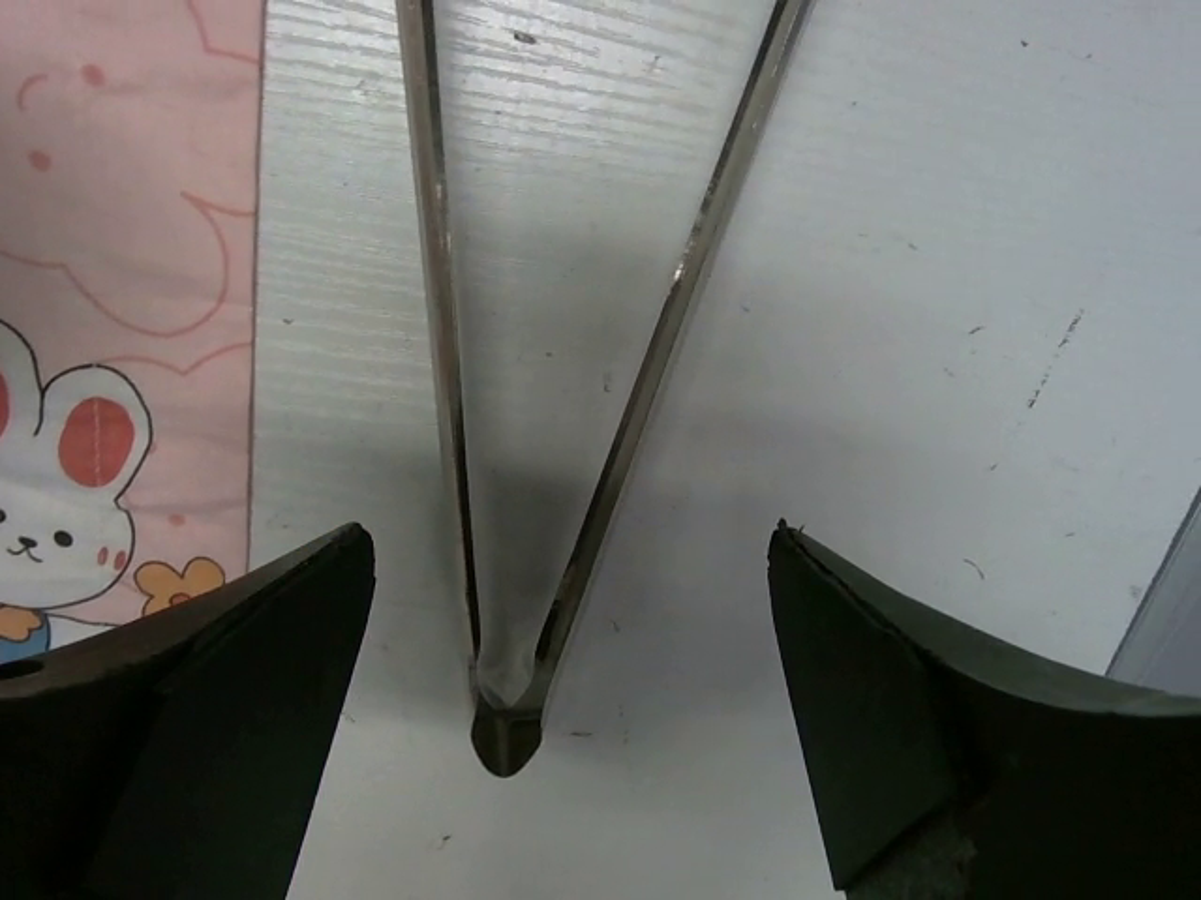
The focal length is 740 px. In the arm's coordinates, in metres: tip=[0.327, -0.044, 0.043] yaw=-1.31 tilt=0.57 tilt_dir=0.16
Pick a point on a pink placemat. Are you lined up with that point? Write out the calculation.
Pink placemat: at (126, 94)
Going straight down, the gripper lands at: (566, 484)
Error right in the image ≈ -0.088 m
Error up in the image ≈ 0.086 m
Image right, in the arm's axes = (cos(yaw), sin(yaw)) = (cos(-1.31), sin(-1.31)) = (0.258, -0.966)
Image up, in the arm's axes = (-sin(yaw), cos(yaw)) = (0.966, 0.258)
Move = error right · image right + error up · image up = -0.088 · (0.258, -0.966) + 0.086 · (0.966, 0.258) = (0.060, 0.107) m
Goal = tip + move = (0.327, -0.044) + (0.060, 0.107) = (0.387, 0.063) m
Distance to move = √(0.060² + 0.107²) = 0.123 m
Lined up (within 0.02 m)? 0.123 ≥ 0.02, so no
